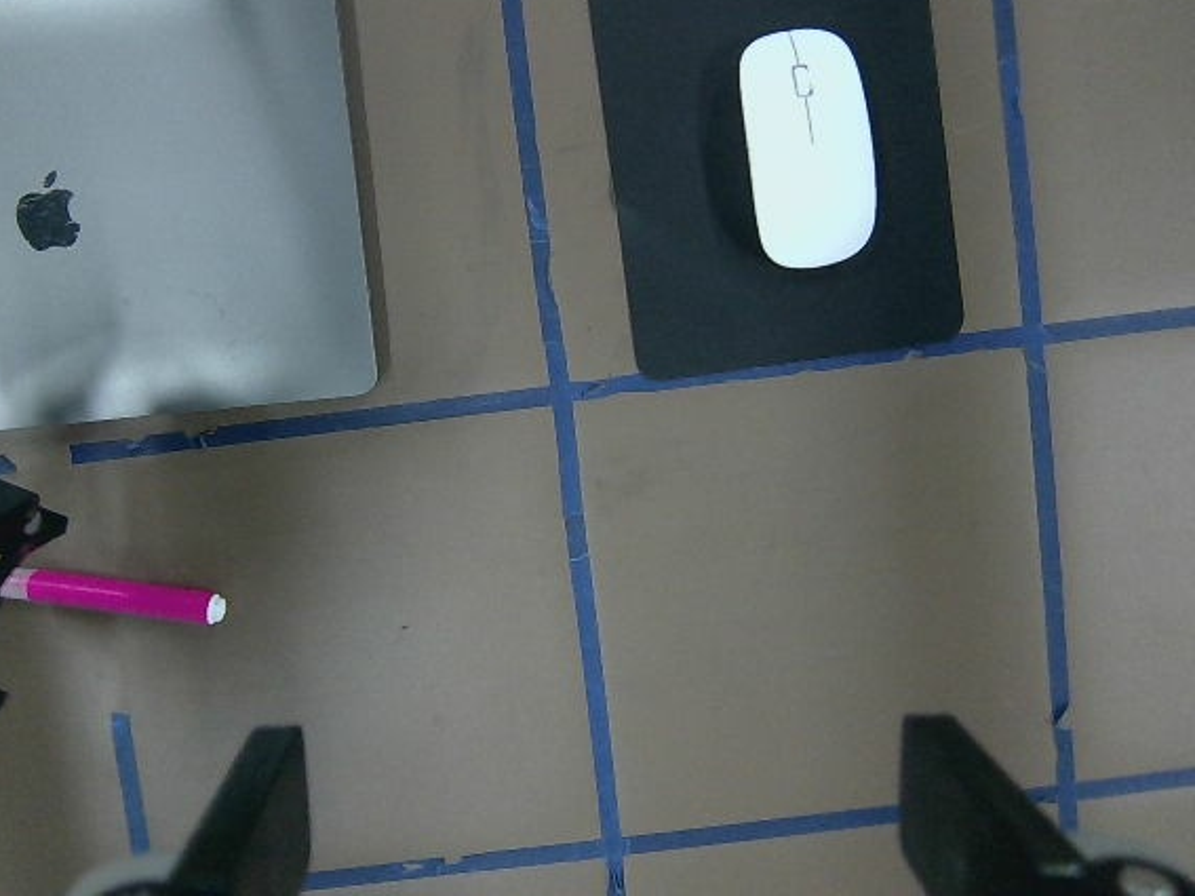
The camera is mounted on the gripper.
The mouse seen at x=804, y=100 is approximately 5.8 cm in width.
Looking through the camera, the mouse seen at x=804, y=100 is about 45.9 cm away.
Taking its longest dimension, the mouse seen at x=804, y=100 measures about 11.1 cm.
